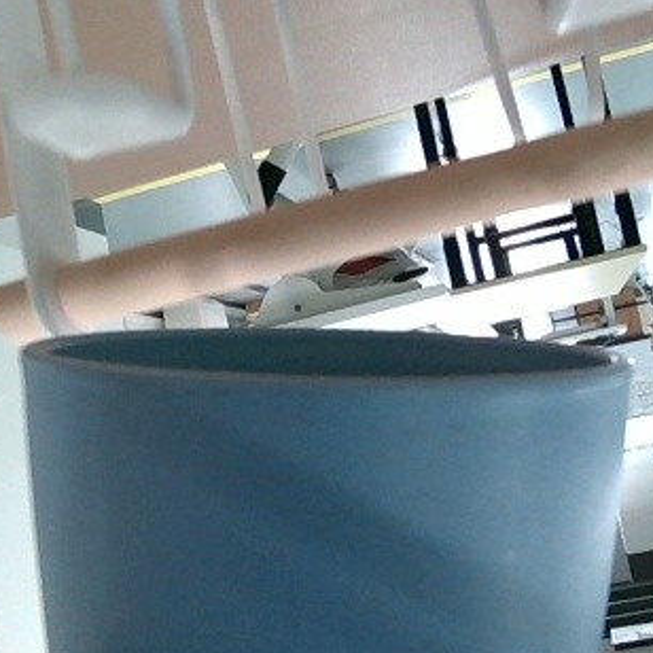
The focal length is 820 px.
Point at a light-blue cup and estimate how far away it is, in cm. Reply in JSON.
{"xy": [329, 545], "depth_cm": 7.8}
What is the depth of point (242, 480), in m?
0.076
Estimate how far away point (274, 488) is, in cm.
7.6
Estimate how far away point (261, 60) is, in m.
0.437
